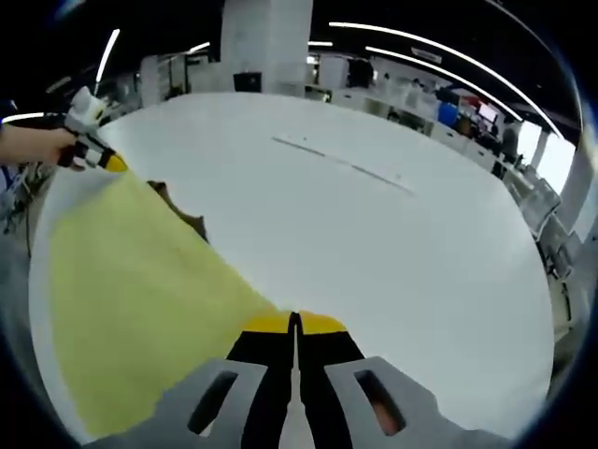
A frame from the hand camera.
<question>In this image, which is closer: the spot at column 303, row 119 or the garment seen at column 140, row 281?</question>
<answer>the garment seen at column 140, row 281</answer>
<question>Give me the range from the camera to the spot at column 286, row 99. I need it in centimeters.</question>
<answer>82.4 cm</answer>
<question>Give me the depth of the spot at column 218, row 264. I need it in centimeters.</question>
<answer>15.3 cm</answer>
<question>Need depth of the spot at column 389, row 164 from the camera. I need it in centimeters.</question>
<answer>34.2 cm</answer>
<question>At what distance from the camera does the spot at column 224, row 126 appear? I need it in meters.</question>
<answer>0.450 m</answer>
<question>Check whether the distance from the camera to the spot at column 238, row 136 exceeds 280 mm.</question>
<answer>yes</answer>
